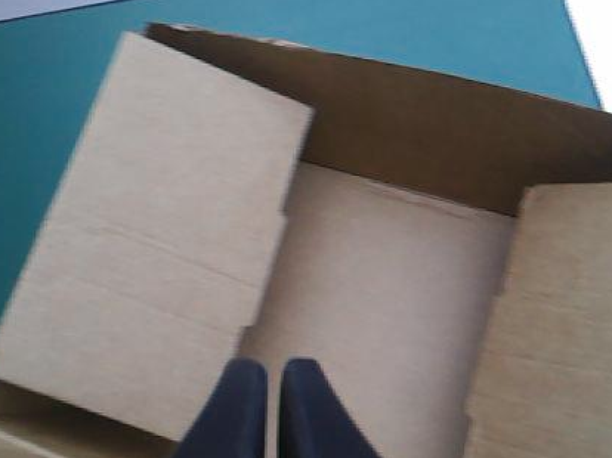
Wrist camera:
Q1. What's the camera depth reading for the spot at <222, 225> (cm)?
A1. 30.8 cm

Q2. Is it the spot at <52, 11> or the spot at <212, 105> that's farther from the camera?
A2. The spot at <52, 11>

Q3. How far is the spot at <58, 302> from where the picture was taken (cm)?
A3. 28.4 cm

